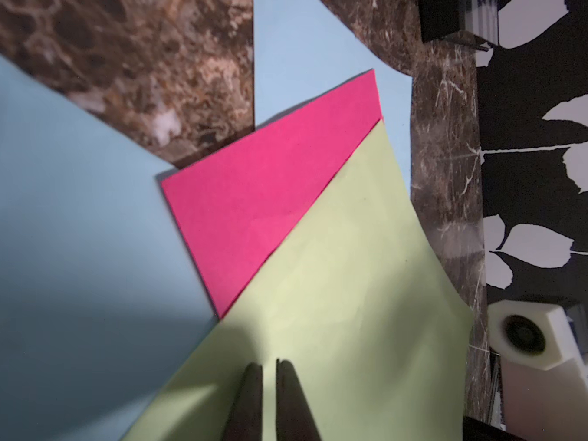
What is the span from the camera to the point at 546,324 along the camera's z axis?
16.5cm

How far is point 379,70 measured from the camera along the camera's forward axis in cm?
17.9

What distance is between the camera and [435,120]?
11.23 inches

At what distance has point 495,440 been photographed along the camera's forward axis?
0.610 feet

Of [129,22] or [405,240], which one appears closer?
[129,22]

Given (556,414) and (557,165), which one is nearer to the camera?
(556,414)

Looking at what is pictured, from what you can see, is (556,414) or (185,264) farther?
(556,414)

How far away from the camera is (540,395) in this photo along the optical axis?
17.8cm

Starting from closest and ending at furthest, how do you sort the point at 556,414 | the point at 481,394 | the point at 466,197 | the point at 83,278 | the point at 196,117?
1. the point at 83,278
2. the point at 196,117
3. the point at 556,414
4. the point at 466,197
5. the point at 481,394

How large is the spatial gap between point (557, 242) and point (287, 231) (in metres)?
0.642

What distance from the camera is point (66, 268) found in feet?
0.183

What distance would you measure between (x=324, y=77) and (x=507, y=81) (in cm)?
55.8

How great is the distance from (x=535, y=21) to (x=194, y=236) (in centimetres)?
65.3

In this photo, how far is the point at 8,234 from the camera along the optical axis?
4.8 cm

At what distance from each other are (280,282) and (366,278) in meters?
0.062

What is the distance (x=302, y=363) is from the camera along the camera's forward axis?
11.7 centimetres

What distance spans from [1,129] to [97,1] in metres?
0.034

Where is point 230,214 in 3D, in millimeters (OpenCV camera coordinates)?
(-20, -2, 89)

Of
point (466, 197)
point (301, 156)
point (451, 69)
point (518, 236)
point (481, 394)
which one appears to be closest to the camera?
point (301, 156)

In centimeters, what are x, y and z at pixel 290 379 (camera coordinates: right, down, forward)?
(-0.2, 4.2, 8.5)

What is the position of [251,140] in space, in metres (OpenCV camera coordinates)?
(-0.015, -0.025, 0.095)

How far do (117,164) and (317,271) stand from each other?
0.275ft

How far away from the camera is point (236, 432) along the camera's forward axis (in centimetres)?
6.6
